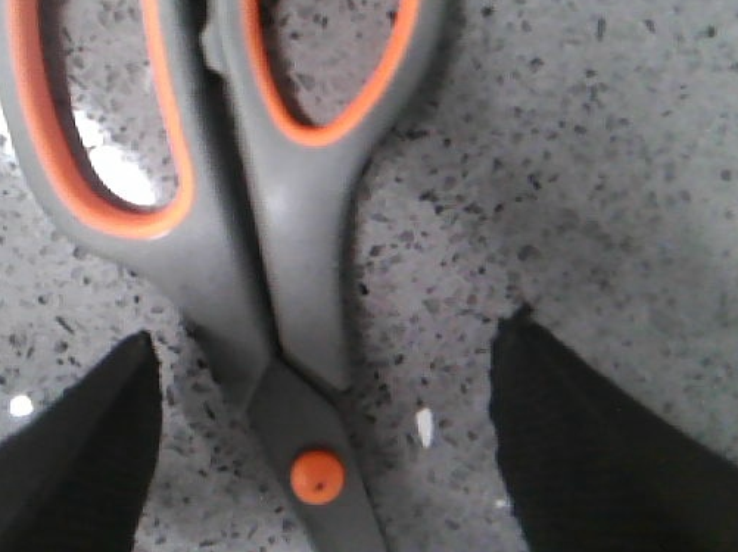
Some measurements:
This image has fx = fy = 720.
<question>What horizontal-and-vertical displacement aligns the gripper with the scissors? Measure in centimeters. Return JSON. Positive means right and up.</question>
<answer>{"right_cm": -1.6, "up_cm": 1.3}</answer>
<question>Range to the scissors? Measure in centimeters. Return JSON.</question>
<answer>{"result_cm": 12.7}</answer>
